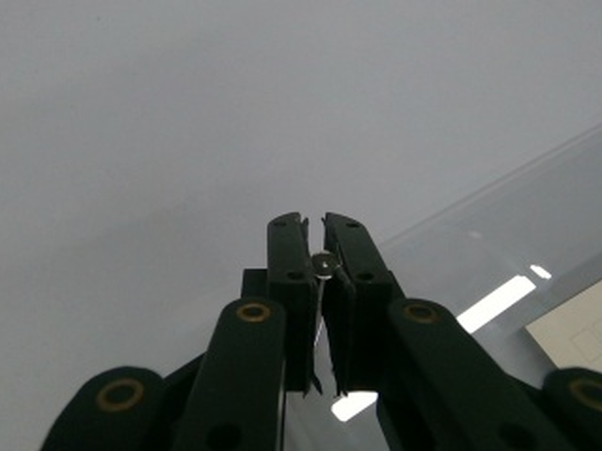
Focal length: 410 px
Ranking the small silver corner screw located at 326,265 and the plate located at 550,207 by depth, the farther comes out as the plate.
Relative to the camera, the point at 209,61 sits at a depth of 0.174 meters.
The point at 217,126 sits 0.163 meters from the camera.
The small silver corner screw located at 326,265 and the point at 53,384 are 0.098 meters apart.
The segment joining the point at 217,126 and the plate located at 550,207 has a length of 0.139 meters.
